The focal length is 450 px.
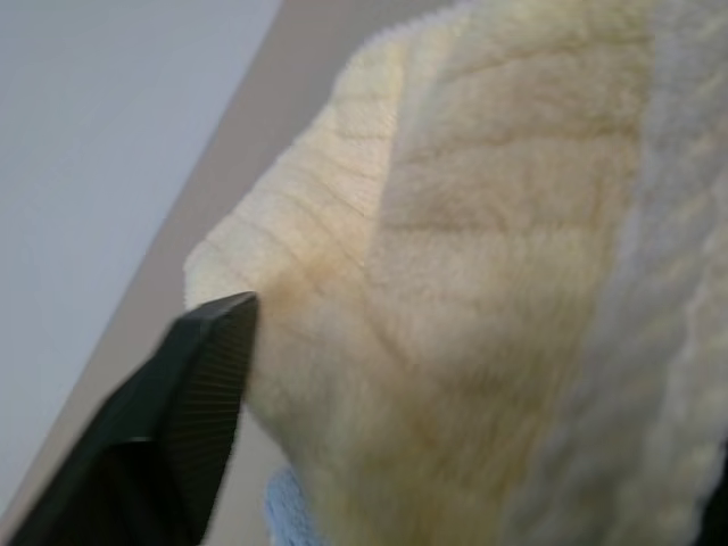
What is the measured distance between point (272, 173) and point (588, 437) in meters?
0.103

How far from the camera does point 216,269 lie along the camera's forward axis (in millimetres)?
120

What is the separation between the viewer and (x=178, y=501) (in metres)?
0.065

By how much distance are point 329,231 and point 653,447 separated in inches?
3.09

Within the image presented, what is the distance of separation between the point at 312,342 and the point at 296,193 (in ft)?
0.132

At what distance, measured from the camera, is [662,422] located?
0.275 ft

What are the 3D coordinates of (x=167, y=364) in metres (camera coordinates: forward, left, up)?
(0.070, 0.030, -0.014)

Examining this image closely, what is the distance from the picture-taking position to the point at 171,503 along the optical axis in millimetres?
64

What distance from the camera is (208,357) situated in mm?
73

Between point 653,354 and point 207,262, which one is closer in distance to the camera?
point 653,354

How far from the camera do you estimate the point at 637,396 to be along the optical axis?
0.086m

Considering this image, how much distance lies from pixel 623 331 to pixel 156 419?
0.084 meters

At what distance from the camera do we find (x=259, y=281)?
0.342ft

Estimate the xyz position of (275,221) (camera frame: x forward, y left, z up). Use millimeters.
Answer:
(111, 21, 13)

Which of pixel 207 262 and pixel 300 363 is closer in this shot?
pixel 300 363

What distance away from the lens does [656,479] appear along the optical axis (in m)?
0.083

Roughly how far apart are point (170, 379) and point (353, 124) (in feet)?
0.241

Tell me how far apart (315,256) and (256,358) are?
0.026 meters

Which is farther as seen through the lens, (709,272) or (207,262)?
(207,262)

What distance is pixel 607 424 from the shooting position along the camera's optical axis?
0.287 ft

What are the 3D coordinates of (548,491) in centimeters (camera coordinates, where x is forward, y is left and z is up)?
(8.7, -3.7, -4.3)
